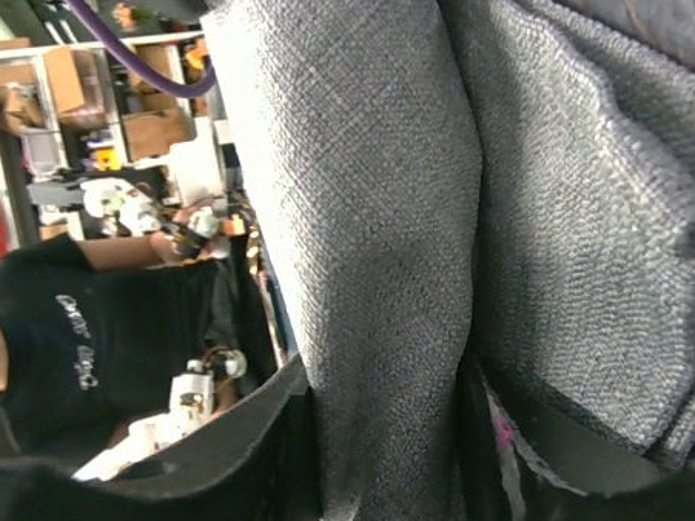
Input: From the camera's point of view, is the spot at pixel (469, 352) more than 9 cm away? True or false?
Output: true
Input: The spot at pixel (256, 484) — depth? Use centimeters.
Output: about 8.4 cm
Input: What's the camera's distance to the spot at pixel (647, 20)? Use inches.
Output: about 2.8 in
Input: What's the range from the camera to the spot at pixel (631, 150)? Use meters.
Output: about 0.072 m
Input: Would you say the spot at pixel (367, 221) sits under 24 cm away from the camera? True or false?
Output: true
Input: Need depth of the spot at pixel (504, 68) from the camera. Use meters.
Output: about 0.101 m
